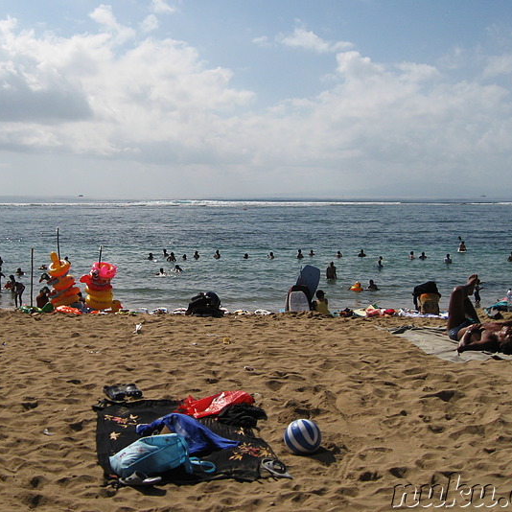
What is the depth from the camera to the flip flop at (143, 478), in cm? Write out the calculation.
Opposite edges: (119, 479), (162, 479)
True span parallel to the image plane: about 39.9 cm
Span in the image = 162 - 119 = 43 px
Focal length: about 510 px
Depth = focal length * true span / span in the image = 510 * 39.9 / 43 = 473.2 cm
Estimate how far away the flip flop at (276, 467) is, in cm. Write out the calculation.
Opposite edges: (263, 458), (290, 479)
True span parallel to the image plane: about 33.2 cm
Span in the image = sqrt((290 - 263)^2 + (479 - 458)^2) = 34 px
Depth = focal length * true span / span in the image = 510 * 33.2 / 34 = 498.0 cm
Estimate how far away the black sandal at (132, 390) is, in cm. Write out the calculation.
Opposite edges: (121, 390), (141, 391)
True span parallel to the image plane: about 25.9 cm
Span in the image = sqrt((141 - 121)^2 + (391 - 390)^2) = 20 px
Depth = focal length * true span / span in the image = 510 * 25.9 / 20 = 660.5 cm
